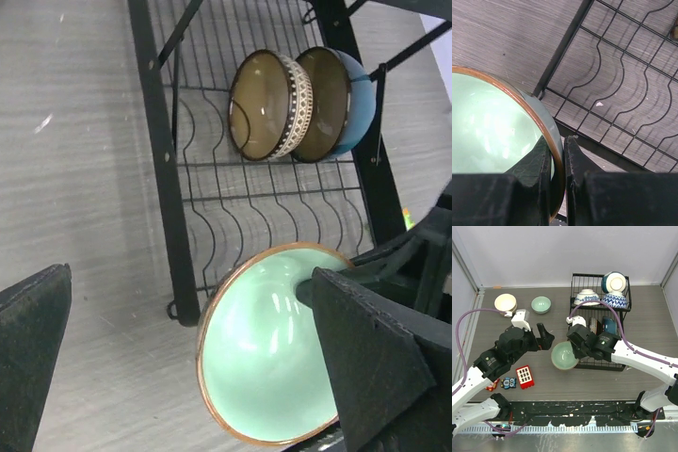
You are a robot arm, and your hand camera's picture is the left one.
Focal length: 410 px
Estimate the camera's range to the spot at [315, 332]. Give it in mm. 277 millimetres
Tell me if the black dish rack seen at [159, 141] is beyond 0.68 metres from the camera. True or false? false
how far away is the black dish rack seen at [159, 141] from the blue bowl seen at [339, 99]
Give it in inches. 7.2 inches
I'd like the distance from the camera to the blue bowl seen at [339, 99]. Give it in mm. 410 millimetres
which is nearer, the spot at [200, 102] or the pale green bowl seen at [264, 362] the pale green bowl seen at [264, 362]
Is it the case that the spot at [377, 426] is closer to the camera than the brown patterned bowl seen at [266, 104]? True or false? true
